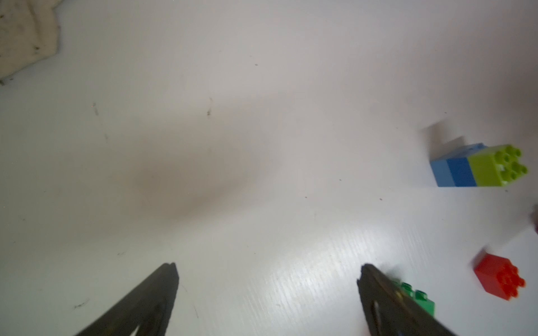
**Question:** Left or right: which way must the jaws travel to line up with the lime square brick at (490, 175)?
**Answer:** Right

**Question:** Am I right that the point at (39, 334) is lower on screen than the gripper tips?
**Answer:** Yep

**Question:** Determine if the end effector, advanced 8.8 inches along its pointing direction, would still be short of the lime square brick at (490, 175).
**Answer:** Nope

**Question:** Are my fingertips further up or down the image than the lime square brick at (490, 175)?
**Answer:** Down

